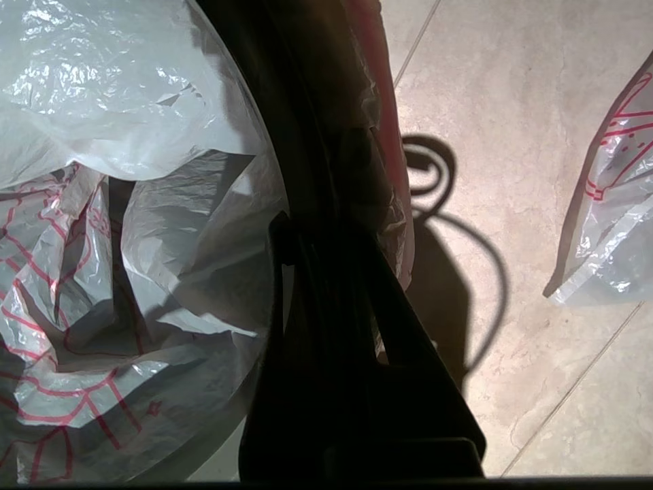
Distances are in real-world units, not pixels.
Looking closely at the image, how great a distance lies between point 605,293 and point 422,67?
24.8 centimetres

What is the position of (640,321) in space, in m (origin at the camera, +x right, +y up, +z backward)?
(0.301, -0.074, -0.439)

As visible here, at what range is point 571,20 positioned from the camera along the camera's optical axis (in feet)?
1.19

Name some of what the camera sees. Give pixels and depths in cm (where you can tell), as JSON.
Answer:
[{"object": "full trash bag", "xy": [647, 205], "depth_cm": 35.7}, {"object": "new bag", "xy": [62, 205]}]

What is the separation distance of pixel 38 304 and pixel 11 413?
49mm

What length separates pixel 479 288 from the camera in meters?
0.43

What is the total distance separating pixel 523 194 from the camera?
401 millimetres

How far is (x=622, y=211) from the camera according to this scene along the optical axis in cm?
36.9

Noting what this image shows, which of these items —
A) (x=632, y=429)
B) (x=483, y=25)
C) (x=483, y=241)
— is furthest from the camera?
(x=632, y=429)

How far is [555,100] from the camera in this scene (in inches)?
14.89

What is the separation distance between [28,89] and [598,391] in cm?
53.6

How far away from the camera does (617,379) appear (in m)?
0.46

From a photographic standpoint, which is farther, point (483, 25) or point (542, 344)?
point (542, 344)

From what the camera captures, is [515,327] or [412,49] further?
[515,327]

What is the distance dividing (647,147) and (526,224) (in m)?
0.10

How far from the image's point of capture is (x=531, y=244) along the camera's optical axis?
1.360ft

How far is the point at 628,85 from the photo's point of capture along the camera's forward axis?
1.231 feet

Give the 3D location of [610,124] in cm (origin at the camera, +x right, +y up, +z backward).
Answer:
(23.2, 9.9, -37.4)
